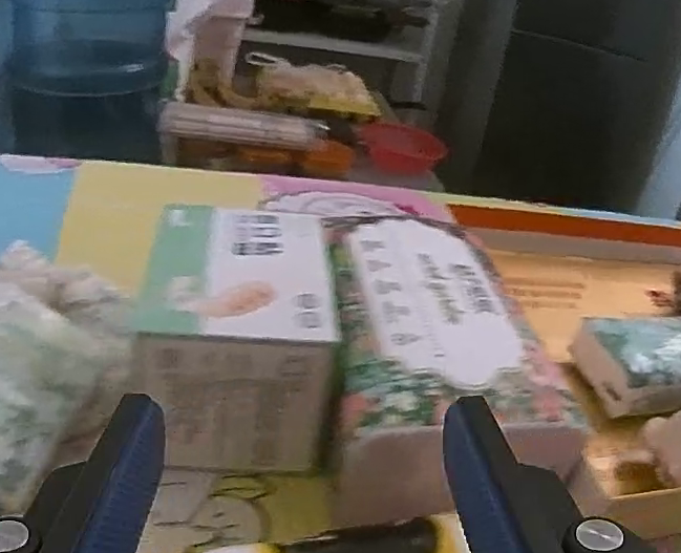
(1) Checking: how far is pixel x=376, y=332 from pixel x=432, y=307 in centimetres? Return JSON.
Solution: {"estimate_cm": 2.6}
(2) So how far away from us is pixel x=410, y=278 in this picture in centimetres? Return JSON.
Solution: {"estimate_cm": 25.7}
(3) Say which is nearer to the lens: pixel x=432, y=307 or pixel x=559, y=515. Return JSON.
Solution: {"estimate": "pixel x=559, y=515"}
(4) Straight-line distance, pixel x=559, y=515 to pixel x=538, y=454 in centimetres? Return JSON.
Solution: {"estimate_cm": 13.1}
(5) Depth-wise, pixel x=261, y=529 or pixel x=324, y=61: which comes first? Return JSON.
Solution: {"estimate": "pixel x=261, y=529"}
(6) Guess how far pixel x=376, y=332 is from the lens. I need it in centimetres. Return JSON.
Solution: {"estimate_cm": 22.9}
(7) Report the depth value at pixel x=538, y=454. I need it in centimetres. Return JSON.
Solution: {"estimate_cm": 20.9}
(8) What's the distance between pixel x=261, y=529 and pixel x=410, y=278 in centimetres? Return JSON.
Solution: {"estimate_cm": 11.2}
